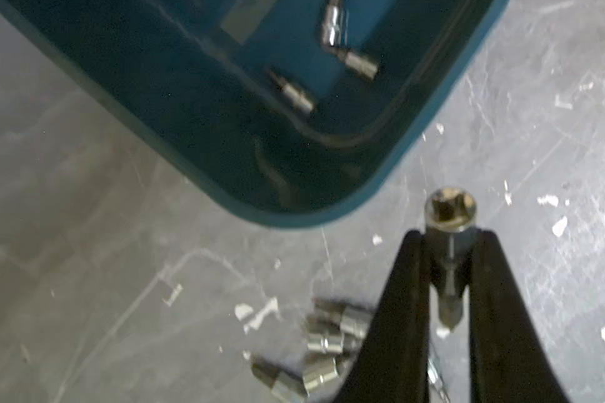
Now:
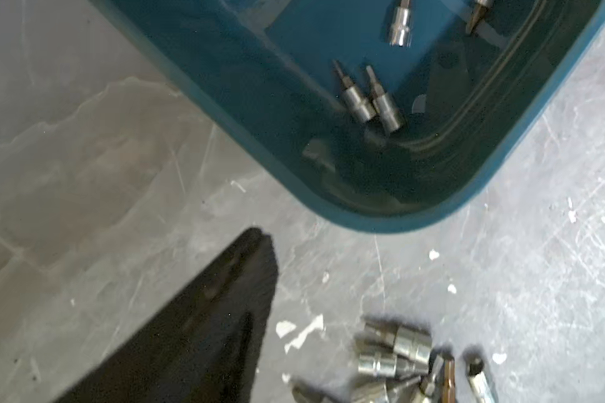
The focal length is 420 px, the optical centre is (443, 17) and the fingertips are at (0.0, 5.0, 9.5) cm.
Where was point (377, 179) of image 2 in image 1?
[312, 176]
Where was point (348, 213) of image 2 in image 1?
[275, 215]
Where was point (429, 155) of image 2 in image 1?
[361, 148]
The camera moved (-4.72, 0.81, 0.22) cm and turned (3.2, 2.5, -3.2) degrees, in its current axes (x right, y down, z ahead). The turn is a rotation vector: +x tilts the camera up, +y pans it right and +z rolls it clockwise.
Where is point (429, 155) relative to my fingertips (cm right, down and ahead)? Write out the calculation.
Same point in image 1: (361, 148)
Lens distortion: small
Corrected for the turn = (361, 148) rotated by (-3.2, -2.5, 3.2) degrees = (332, 170)
Shift in x = 332 - 429 = -97 px
Pixels from centre = 332 - 443 = -111 px
Depth = (focal length * move right - pixels from centre * move ahead) / shift = (420 * (-4.72) - (-111) * 0.22) / (-97) = (-1982.4 - (-24.42)) / (-97) = -1957.98 / (-97) = 20.2 cm
Right of the camera ~ -0.6 cm
Down from the camera ~ 6.2 cm
Offset = (right, down, depth) - fingertips = (-0.6, 6.2, 20.2) - (0.0, 5.0, 9.5) = (-0.6, 1.2, 10.7) cm
Between the fingers? no
